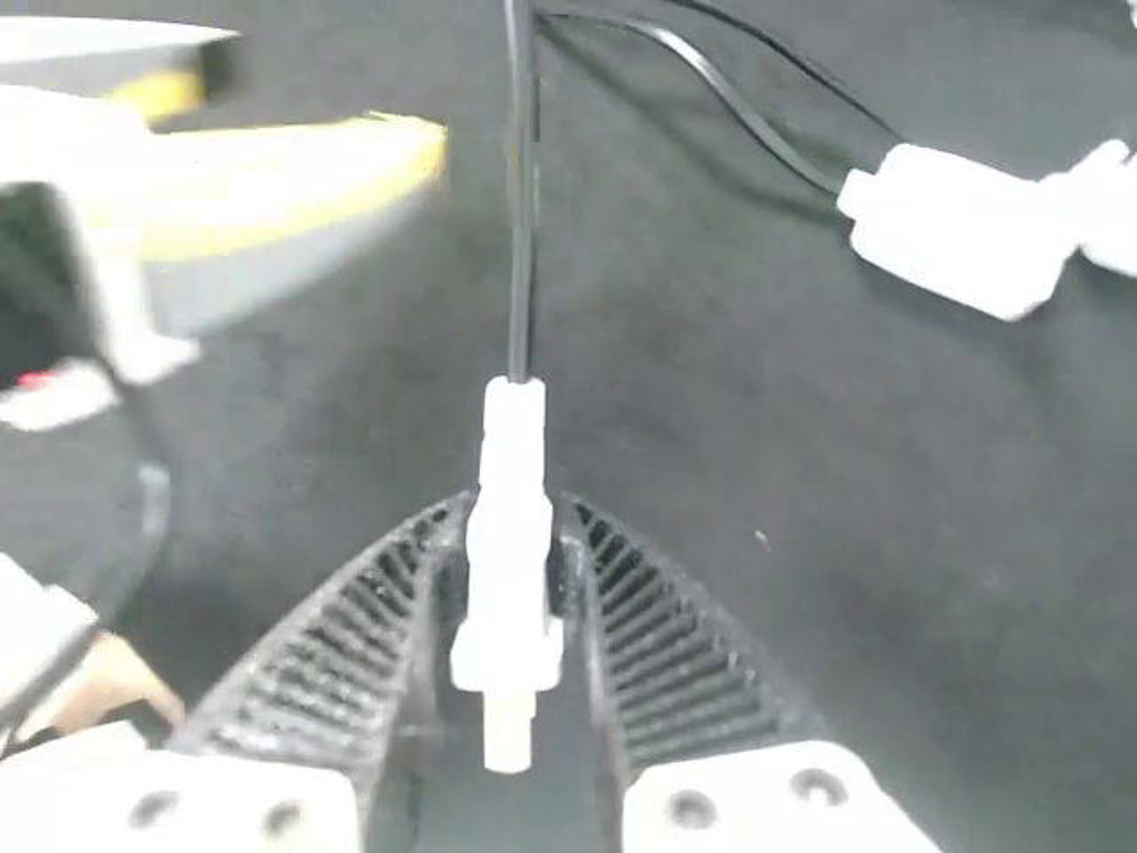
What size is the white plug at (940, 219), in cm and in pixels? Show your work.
Real size ≈ 6.1 cm
Opposite edges: (847, 182), (1063, 268)
Size in the image = √((1063 - 847)² + (268 - 182)²) = 232 px
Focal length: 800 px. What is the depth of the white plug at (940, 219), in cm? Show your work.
Distance = focal length × real size / size in the image = 800 × 6.1 / 232 = 21.0 cm
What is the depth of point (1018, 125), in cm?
24.0
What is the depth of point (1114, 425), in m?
0.219
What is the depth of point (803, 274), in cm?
23.7
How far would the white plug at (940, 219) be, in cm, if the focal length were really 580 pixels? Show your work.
Distance = focal length × real size / size in the image = 580 × 6.1 / 232 = 15.2 cm
